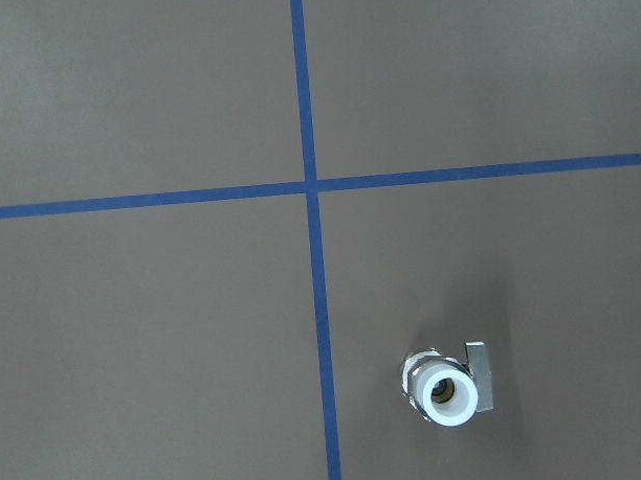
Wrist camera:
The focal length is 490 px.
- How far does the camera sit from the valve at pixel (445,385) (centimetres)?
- Its depth is about 31.5 centimetres.
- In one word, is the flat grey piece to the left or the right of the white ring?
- Right
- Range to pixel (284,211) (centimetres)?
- 39.4 centimetres or so.
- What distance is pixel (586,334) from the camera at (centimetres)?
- Close to 38.7 centimetres.
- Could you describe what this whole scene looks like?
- A plain grey surface is divided into four parts by two crossing blue lines. In the lower right part stands a small object with a white ring-shaped top and a shiny metallic body, with a flat grey piece beside it. The rest of the surface is empty.
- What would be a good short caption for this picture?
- Small fitting on a blue-lined grey surface
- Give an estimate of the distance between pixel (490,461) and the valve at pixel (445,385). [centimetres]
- Estimated: 11.4 centimetres.
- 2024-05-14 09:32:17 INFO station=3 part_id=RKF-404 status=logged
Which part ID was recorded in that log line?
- The recorded part ID is RKF-404.
